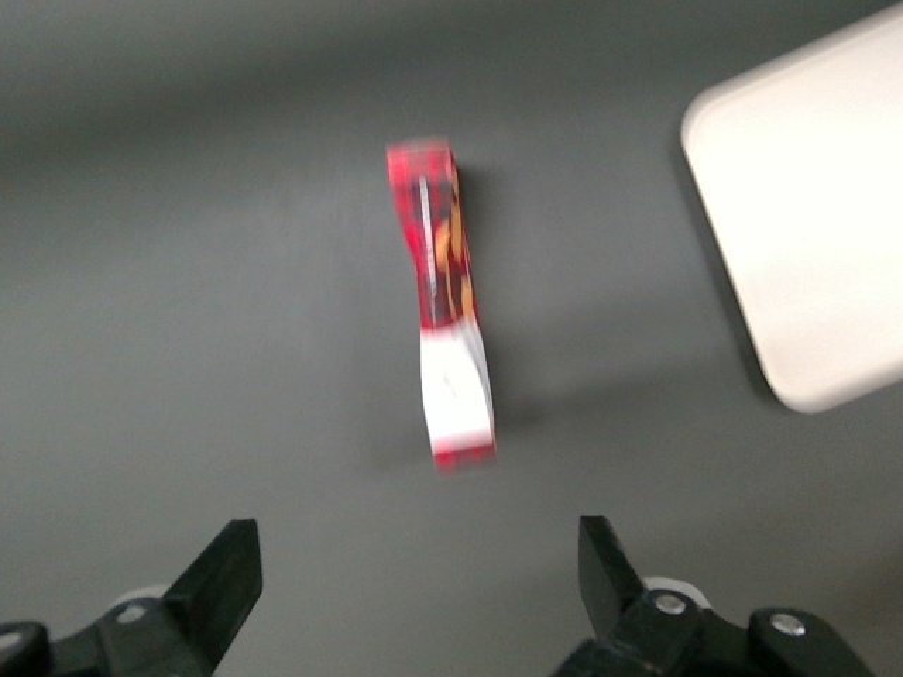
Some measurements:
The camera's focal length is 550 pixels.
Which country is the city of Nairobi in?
Kenya
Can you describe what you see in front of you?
A slim, slightly blurred wrapped item lies between a pale object with rounded corners and two black gripper fingers at the bottom of the view.
What's the depth of the point seen at (450, 303) in this frame (inches)? Tell me briefly.
Maybe 14.0 inches.
Per the end effector's camera, does it need to go up or down to point at the point seen at (450, 303)? Answer in a sentence.
It has to go up to point at the point seen at (450, 303).
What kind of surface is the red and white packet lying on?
A plain grey surface
